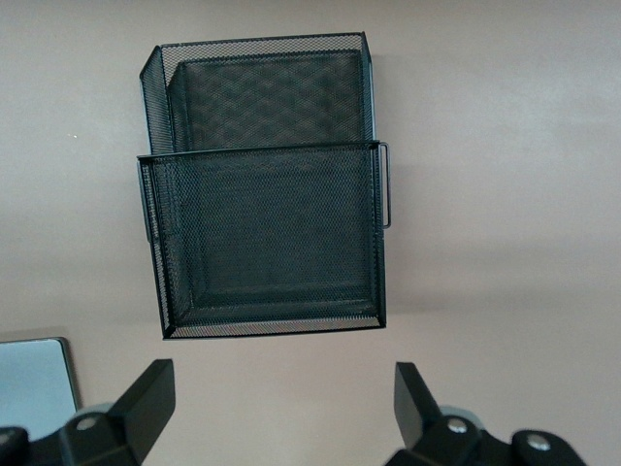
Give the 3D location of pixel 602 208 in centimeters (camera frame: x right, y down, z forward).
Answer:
(41.3, -3.8, 53.1)

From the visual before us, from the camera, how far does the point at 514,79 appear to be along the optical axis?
0.503 meters

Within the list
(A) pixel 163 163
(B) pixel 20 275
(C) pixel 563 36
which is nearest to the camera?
(A) pixel 163 163

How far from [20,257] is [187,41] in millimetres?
401

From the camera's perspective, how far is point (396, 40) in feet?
1.631

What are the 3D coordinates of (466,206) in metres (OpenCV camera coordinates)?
(0.218, -0.040, 0.533)

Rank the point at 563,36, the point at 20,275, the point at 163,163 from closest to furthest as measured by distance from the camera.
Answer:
the point at 163,163 < the point at 563,36 < the point at 20,275

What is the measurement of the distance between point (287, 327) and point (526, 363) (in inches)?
15.87

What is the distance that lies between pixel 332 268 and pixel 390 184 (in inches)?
5.70

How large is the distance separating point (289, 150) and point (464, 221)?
289 millimetres

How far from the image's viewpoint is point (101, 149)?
20.73 inches

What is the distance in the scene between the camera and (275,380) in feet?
1.910

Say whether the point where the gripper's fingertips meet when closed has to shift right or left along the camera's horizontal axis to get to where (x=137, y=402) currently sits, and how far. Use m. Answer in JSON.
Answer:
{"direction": "left", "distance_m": 0.045}

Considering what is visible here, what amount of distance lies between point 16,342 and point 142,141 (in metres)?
0.371

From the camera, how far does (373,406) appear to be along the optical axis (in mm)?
588

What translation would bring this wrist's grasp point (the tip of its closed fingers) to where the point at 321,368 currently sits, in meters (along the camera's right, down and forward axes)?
(0.024, 0.147, 0.414)

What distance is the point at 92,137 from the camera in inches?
20.63

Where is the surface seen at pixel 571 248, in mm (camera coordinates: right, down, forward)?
(375, 20, 541)

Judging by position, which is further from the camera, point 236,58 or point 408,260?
point 408,260

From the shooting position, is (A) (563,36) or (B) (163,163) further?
(A) (563,36)

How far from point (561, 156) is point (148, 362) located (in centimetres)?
67.9

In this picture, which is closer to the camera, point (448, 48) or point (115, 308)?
point (448, 48)

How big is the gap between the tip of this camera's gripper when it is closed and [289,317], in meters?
0.267

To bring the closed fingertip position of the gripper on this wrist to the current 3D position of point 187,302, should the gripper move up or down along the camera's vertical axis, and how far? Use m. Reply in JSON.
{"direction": "down", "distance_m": 0.030}

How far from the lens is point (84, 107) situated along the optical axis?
0.517 meters

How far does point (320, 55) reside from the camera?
500mm

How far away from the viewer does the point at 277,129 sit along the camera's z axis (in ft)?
1.697
